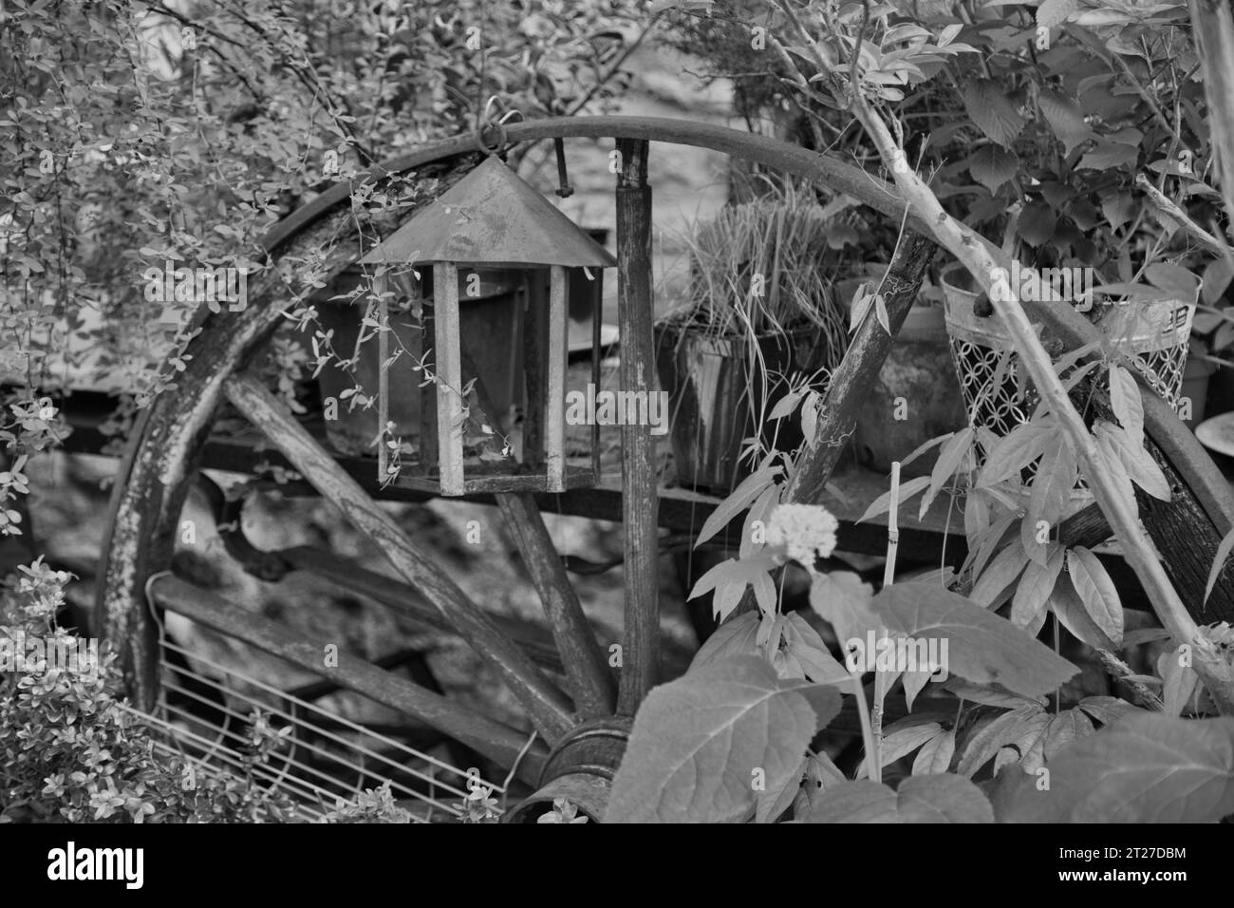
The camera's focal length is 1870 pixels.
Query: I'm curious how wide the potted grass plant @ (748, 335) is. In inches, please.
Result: Roughly 6.5 in.
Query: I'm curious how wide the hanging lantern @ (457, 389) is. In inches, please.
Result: Roughly 7.0 in.
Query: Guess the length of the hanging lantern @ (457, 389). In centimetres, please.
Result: Roughly 26.9 cm.
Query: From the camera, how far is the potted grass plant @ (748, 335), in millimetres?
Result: Roughly 1689 mm.
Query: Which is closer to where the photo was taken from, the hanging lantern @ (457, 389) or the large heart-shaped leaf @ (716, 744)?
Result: The large heart-shaped leaf.
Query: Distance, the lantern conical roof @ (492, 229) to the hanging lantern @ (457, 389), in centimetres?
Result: Roughly 13.1 cm.
